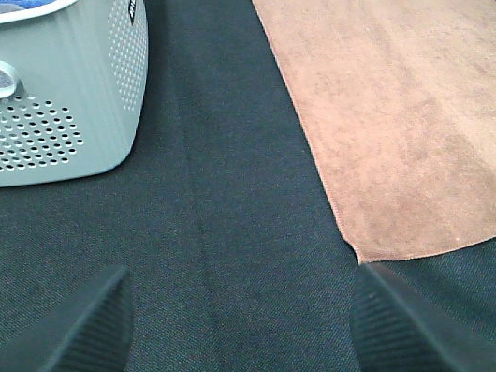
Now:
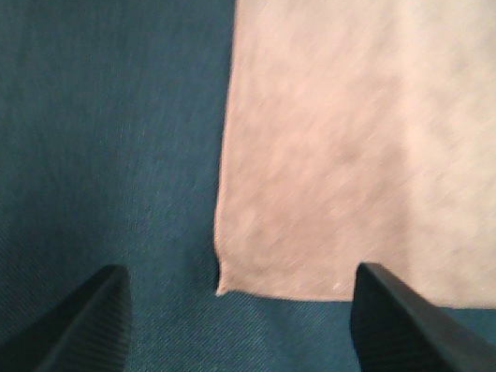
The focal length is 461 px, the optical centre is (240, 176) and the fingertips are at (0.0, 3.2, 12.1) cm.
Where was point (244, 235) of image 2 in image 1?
[364, 228]
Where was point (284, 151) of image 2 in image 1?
[367, 171]
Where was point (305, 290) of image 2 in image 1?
[431, 247]
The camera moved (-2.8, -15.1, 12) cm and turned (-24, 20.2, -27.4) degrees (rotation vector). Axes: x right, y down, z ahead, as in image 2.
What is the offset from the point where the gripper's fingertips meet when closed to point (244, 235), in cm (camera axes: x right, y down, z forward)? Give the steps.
Match in image 1: (364, 228)
Lens distortion: small
With the camera's turn undone = (364, 228) rotated by (24, -20.2, 27.4) degrees = (212, 50)
Parallax in y = 50 - 235 = -185 px
Pixels from centre = 50 - 176 = -126 px
Depth = (focal length * move down - pixels from centre * move ahead) / parallax = (461 * (-15.1) - (-126) * 12) / (-185) = (-6961.1 - (-1512)) / (-185) = -5449.1 / (-185) = 29.5 cm
Right of the camera = (x - centre x) * depth / focal length = (244 - 240) * 29.5 / 461 = 0.3 cm
Down from the camera = (y - centre y) * depth / focal length = (235 - 176) * 29.5 / 461 = 3.8 cm
Offset = (right, down, depth) - fingertips = (0.3, 3.8, 29.5) - (0.0, 3.2, 12.1) = (0.3, 0.6, 17.4) cm
Between the fingers? no
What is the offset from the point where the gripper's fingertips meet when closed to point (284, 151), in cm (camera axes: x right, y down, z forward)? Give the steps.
Match in image 1: (367, 171)
Lens distortion: small
With the camera's turn undone = (367, 171) rotated by (24, -20.2, 27.4) degrees = (244, -1)
Parallax in y = -1 - 151 = -152 px
Pixels from centre = -1 - 176 = -177 px
Depth = (focal length * move down - pixels from centre * move ahead) / parallax = (461 * (-15.1) - (-177) * 12) / (-152) = (-6961.1 - (-2124)) / (-152) = -4837.1 / (-152) = 31.8 cm
Right of the camera = (x - centre x) * depth / focal length = (284 - 240) * 31.8 / 461 = 3.0 cm
Down from the camera = (y - centre y) * depth / focal length = (151 - 176) * 31.8 / 461 = -1.7 cm
Offset = (right, down, depth) - fingertips = (3.0, -1.7, 31.8) - (0.0, 3.2, 12.1) = (3.0, -4.9, 19.7) cm
Between the fingers? no
